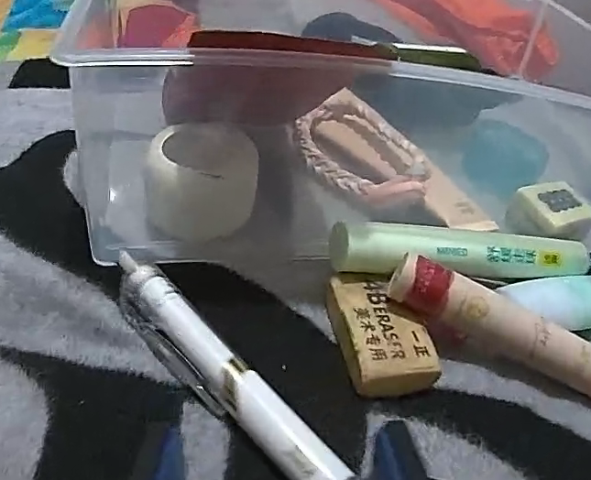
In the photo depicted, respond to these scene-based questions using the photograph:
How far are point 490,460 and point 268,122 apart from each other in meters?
0.108

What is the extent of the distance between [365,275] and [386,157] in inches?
1.43

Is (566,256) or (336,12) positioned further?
(336,12)

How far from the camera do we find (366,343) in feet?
0.489

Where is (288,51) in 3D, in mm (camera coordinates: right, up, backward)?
(-2, 49, -140)

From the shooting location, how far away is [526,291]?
6.94 inches

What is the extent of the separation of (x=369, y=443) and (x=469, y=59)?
0.669 feet

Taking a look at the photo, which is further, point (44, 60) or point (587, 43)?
point (44, 60)

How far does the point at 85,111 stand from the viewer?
0.445ft

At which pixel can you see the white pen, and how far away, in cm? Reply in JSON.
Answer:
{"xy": [245, 402], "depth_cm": 12.9}

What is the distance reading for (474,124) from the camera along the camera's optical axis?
0.162 metres

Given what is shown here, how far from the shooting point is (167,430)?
10.5 centimetres

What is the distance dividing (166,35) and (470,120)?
0.178 metres

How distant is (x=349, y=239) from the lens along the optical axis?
0.534 feet

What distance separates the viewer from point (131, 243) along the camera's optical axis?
0.168 metres

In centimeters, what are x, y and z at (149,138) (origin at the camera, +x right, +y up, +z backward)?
(-3.9, 2.8, -14.6)

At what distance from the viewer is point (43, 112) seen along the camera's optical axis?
0.784 ft
